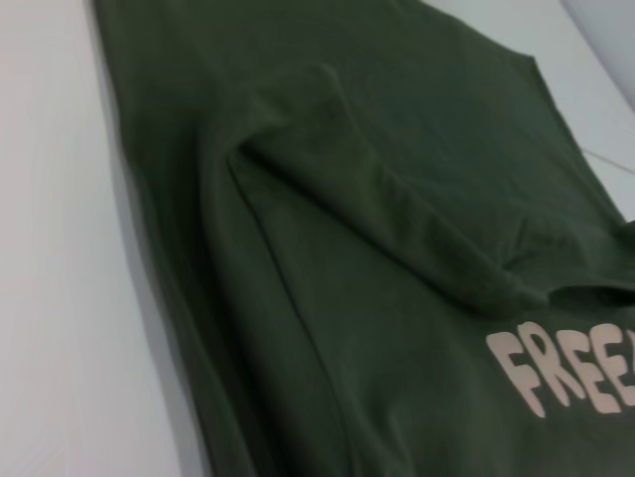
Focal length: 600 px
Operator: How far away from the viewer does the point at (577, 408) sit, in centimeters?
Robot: 33.9 cm
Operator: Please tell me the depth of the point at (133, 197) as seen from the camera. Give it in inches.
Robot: 8.8 in
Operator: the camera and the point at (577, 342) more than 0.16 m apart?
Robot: Yep
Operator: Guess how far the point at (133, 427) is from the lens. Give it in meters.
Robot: 0.178 m
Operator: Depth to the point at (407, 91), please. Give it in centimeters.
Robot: 43.0 cm
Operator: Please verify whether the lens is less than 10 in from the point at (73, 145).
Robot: Yep
